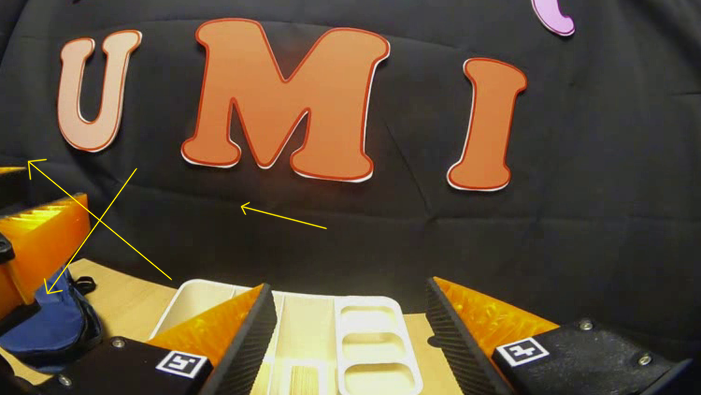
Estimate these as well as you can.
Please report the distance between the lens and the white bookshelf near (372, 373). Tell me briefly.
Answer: 31.8 centimetres from the camera.
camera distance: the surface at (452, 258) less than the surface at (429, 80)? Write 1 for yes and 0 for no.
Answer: 0
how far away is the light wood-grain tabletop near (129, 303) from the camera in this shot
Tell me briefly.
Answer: 52.0 centimetres from the camera.
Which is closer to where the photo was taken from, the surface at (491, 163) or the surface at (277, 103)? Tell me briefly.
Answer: The surface at (277, 103), I think.
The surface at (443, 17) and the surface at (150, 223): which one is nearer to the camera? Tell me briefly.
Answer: Should be the surface at (443, 17).
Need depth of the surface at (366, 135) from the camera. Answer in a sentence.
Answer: The surface at (366, 135) sits about 52.0 centimetres away.
